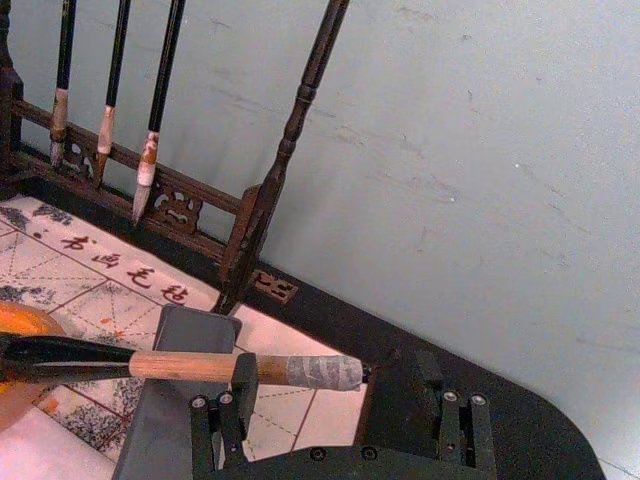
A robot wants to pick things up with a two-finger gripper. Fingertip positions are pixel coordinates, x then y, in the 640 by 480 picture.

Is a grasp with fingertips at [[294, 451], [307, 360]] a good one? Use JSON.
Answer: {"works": true}

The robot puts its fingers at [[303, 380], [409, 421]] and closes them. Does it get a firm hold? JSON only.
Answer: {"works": false, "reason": "finger_hits_object"}

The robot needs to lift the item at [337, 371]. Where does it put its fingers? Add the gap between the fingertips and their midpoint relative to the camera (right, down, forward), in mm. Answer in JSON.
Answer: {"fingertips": [[254, 346], [358, 463]], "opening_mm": 73, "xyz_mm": [-8, 74, 183]}

